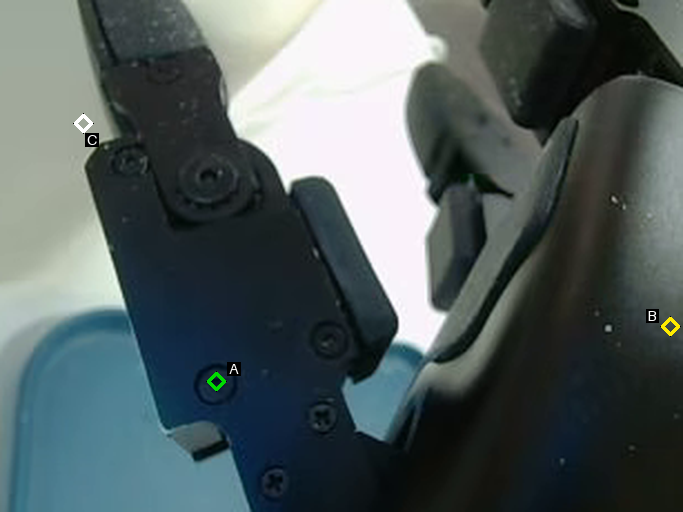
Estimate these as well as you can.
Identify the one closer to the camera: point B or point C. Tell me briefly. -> Point B, by the look of it.
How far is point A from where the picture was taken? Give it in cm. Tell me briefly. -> 7.3 cm from the camera.
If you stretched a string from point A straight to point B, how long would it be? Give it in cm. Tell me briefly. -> Around 4.5 cm.
